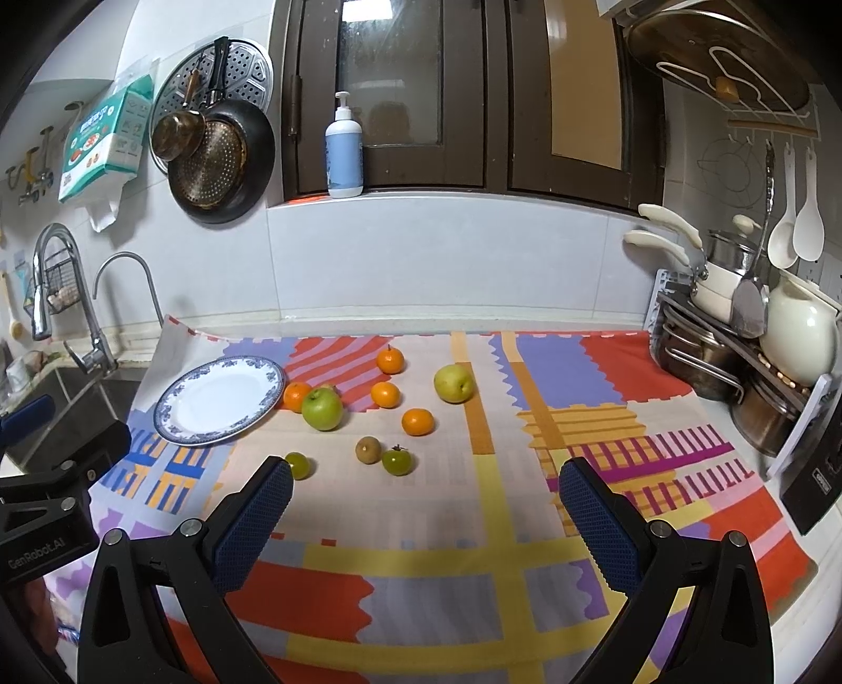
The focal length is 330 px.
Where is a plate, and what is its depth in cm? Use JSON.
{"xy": [217, 400], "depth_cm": 40.5}
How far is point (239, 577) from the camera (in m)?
0.060
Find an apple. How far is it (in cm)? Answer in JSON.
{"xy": [454, 385], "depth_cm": 39.6}
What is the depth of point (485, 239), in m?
0.494
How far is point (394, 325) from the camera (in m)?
0.553
